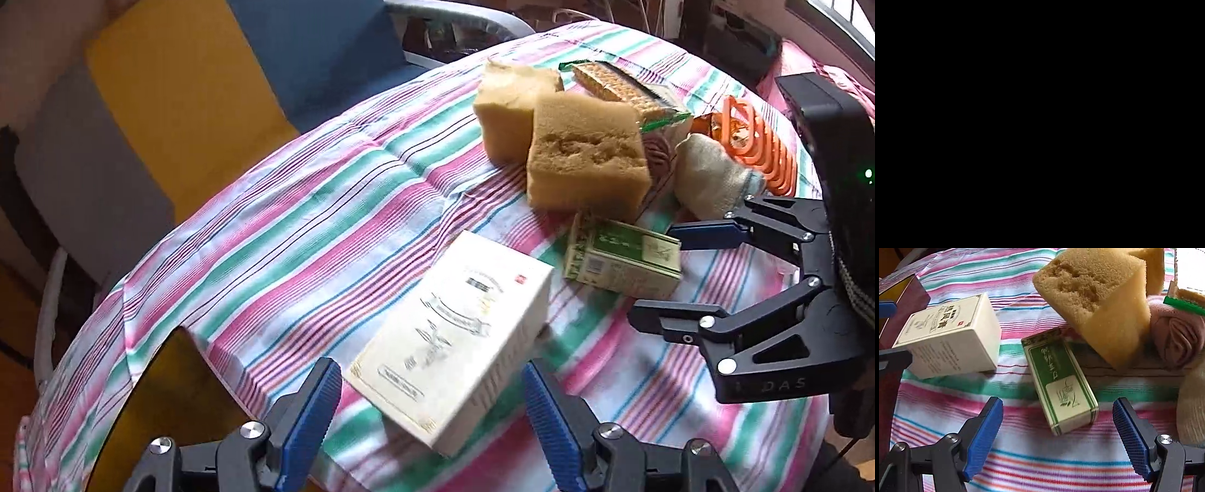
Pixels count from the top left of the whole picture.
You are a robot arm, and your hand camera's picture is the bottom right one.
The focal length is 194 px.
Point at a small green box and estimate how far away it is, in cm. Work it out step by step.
Position in the image: (1061, 378)
Opposite edges: (1035, 389), (1082, 371)
Size in the image = √((1082 − 1035)² + (389 − 371)²) = 50 px
True size ≈ 3.1 cm
Depth = focal length × true size ÷ size in the image = 194 × 3.1 ÷ 50 = 12.0 cm
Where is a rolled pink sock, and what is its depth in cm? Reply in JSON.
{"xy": [1177, 335], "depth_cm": 11.8}
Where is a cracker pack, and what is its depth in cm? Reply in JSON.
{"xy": [1199, 281], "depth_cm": 10.3}
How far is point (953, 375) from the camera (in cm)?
16.7
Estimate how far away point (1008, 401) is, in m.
0.14
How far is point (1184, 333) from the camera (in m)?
0.11
